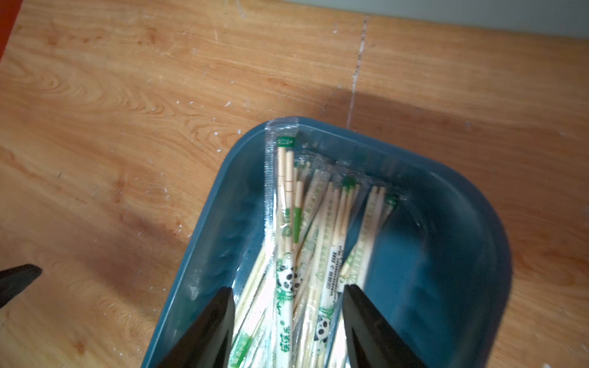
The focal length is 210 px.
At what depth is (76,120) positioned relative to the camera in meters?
0.278

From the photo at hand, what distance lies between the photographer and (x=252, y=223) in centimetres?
19.3

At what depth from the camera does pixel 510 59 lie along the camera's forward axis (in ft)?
0.533

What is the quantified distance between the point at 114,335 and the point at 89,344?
37mm

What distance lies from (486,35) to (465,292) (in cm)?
18.9

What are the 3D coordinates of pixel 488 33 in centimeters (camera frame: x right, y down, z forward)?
(16.4, -11.1, 16.8)

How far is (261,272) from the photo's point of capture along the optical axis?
184 mm

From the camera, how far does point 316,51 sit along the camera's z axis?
0.205 metres

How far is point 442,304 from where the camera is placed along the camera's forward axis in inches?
4.88

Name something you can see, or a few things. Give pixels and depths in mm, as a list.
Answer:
- box wall (446, 255): 134 mm
- chopsticks (288, 222): 160 mm

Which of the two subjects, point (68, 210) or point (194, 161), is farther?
point (68, 210)

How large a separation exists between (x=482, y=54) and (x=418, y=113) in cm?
6.5

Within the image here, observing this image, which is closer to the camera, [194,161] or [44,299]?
[194,161]

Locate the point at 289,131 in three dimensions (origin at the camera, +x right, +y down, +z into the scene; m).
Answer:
(0.001, -0.030, 0.137)

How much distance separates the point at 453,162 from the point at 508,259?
87mm

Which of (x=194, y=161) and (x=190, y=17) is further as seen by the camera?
(x=190, y=17)

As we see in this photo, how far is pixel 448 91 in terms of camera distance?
0.171m

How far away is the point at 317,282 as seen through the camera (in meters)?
0.170
